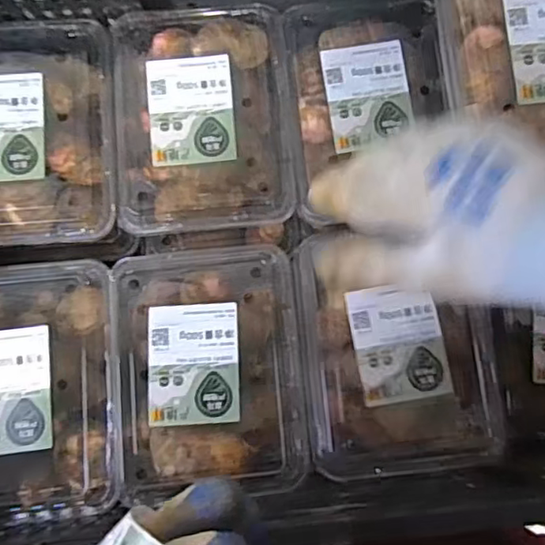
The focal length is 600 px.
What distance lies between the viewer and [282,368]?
42.7cm

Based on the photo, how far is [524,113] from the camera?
370 mm

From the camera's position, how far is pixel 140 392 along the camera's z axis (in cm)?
41.2

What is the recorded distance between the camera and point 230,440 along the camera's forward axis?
0.410 meters

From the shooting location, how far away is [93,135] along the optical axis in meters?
0.459

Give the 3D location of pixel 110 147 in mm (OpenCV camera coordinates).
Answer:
(-119, -94, 462)

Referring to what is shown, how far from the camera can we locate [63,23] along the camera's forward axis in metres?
0.486

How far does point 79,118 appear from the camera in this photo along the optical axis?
45.7cm

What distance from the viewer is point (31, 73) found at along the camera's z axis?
0.454 m

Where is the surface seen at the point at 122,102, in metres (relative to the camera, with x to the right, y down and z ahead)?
(-0.112, -0.130, 0.466)

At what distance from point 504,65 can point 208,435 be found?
12.12 inches

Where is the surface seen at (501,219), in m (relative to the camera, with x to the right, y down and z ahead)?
(0.099, -0.023, 0.252)

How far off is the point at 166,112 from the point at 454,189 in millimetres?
255

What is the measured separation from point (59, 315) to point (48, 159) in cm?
11.5

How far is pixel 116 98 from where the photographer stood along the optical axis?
1.531ft
